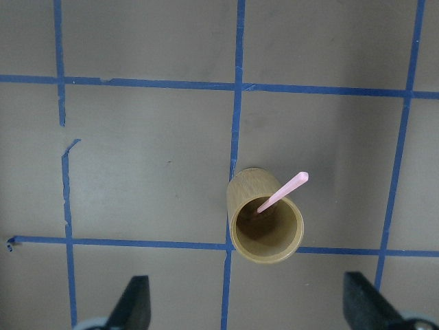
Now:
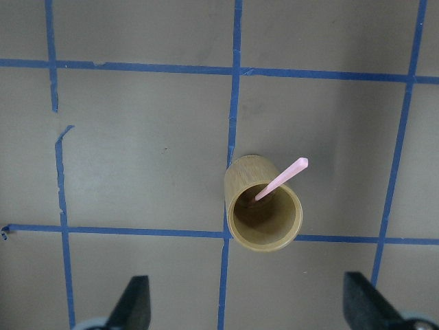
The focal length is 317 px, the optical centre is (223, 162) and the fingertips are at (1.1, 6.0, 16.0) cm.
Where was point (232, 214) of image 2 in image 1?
[234, 226]
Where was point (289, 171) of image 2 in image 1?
[290, 185]
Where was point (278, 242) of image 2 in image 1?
[280, 254]
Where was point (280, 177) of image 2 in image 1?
[282, 190]
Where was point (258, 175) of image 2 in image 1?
[260, 188]
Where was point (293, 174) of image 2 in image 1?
[294, 187]
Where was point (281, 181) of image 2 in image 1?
[282, 194]
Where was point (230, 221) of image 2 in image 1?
[233, 233]
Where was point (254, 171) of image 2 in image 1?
[256, 184]
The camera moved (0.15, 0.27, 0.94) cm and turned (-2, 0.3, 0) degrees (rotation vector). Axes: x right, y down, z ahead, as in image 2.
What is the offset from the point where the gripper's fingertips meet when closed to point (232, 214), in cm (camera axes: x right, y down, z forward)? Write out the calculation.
In image 1: (234, 226)
Lens distortion: small
Without the rotation = (234, 226) rotated by (2, -0.3, 0) degrees = (232, 215)
Disparity in y = 215 - 214 = 1 px, too small to triangulate
Depth by eye ≈ 34.3 cm
Right of the camera = (x - centre x) · depth / focal length = (232 - 223) · 34.3 / 317 = 1.0 cm
Down from the camera = (y - centre y) · depth / focal length = (214 - 162) · 34.3 / 317 = 5.6 cm
From the fingertips = (right, down, depth) - fingertips = (1.0, 5.6, 34.3) - (1.1, 6.0, 16.0) = (-0.1, -0.4, 18.3) cm
Between the fingers? no
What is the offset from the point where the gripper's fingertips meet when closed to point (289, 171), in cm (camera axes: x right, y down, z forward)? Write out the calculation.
In image 1: (290, 185)
Lens distortion: small
Without the rotation = (290, 185) rotated by (2, -0.3, 0) degrees = (288, 174)
Disparity in y = 174 - 171 = 3 px, too small to triangulate
Depth by eye ≈ 26.1 cm
Right of the camera = (x - centre x) · depth / focal length = (289 - 223) · 26.1 / 317 = 5.4 cm
Down from the camera = (y - centre y) · depth / focal length = (171 - 162) · 26.1 / 317 = 0.7 cm
From the fingertips = (right, down, depth) - fingertips = (5.4, 0.7, 26.1) - (1.1, 6.0, 16.0) = (4.3, -5.3, 10.1) cm
Between the fingers? no
